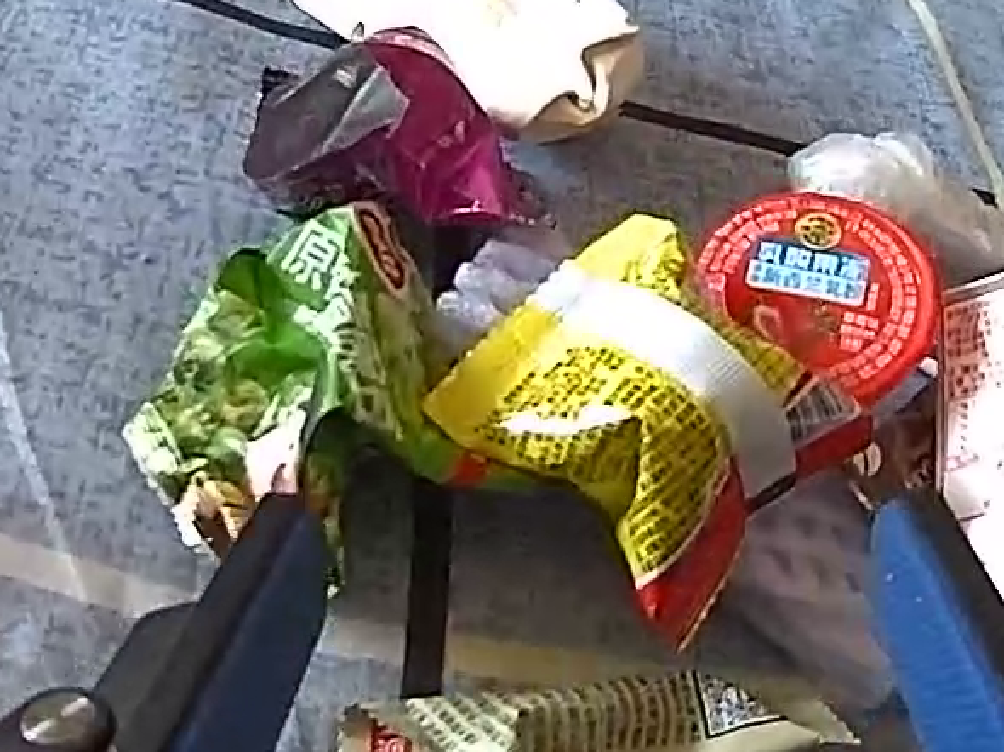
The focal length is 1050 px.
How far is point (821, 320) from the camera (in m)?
0.187
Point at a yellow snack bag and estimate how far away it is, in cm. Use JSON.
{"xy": [613, 385], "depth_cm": 15.4}
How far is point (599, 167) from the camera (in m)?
0.257
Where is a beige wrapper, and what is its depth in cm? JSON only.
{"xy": [642, 737], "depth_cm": 15.2}
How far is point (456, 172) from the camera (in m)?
0.190
